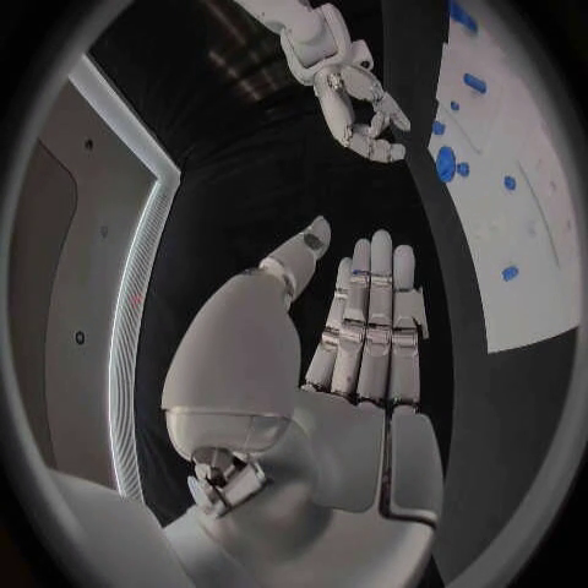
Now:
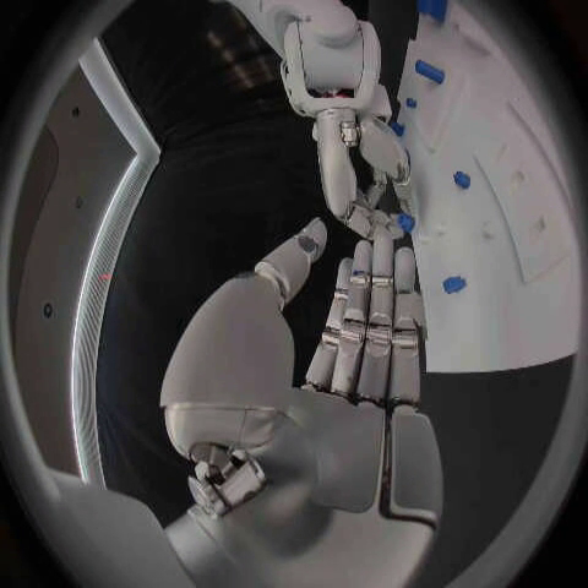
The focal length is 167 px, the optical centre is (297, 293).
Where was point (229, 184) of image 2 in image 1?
[258, 195]
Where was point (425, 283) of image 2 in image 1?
[482, 274]
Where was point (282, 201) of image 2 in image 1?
[315, 206]
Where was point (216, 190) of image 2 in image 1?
[244, 203]
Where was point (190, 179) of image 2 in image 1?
[215, 195]
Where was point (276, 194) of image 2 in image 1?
[308, 199]
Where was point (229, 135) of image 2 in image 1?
[249, 147]
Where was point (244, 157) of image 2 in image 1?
[268, 167]
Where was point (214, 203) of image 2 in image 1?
[245, 216]
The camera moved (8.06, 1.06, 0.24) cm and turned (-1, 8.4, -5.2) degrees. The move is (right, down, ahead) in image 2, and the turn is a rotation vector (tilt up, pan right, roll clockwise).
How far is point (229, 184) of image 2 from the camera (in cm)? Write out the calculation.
Match in image 1: (258, 195)
Lens distortion: too large to triangulate
Estimated depth ≈ 83.8 cm
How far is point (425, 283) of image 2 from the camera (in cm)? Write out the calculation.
Match in image 1: (482, 274)
Lens distortion: too large to triangulate
Estimated depth ≈ 20.9 cm
